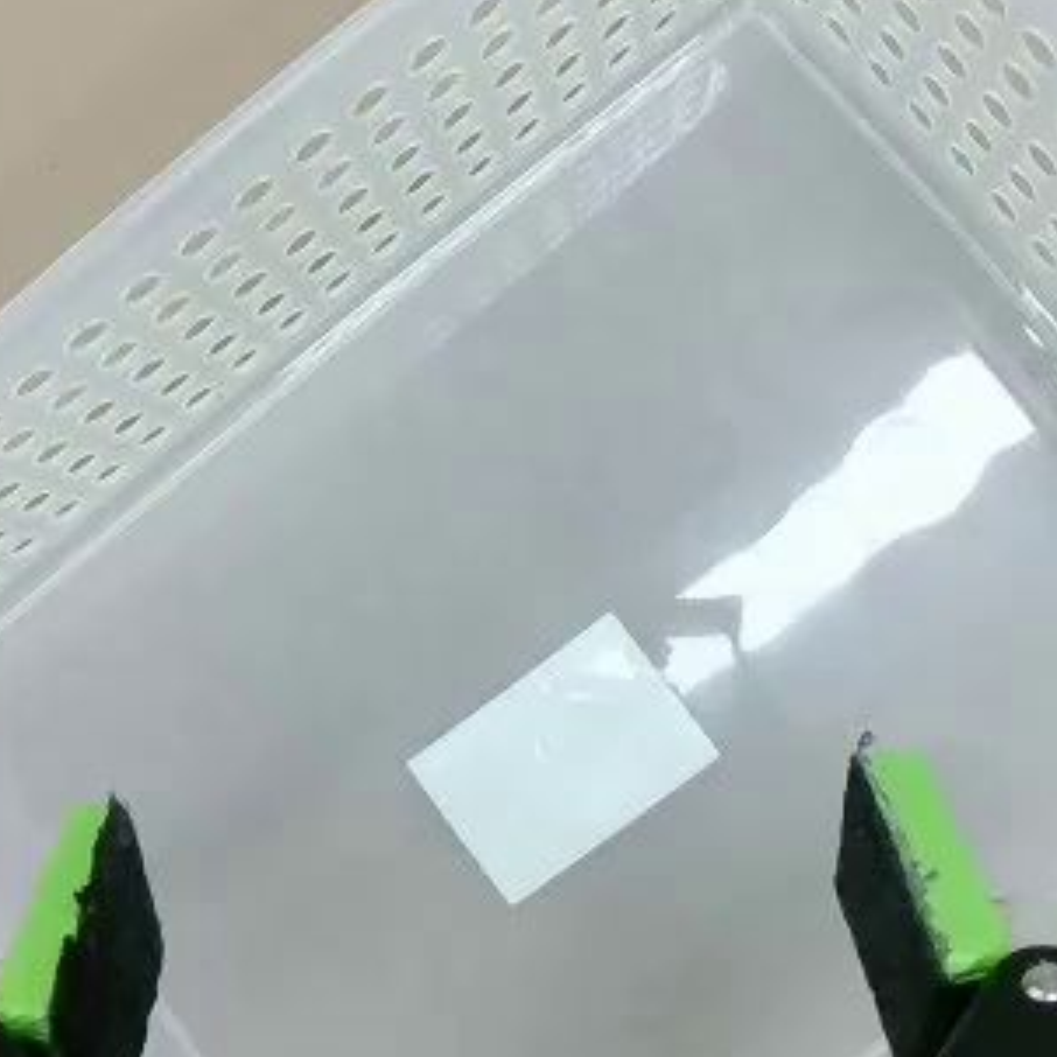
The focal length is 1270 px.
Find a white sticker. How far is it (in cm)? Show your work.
Location: (558, 768)
Endpoints: (459, 836), (667, 682)
Apparent size = sqrt((667 - 459)^2 + (836 - 682)^2) = 259 px
Real size: about 5.1 cm
Depth = focal length * real size / apparent size = 1270 * 5.1 / 259 = 25.0 cm
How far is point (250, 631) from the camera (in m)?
0.25
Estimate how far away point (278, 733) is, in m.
0.25
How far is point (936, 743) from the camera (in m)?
0.23
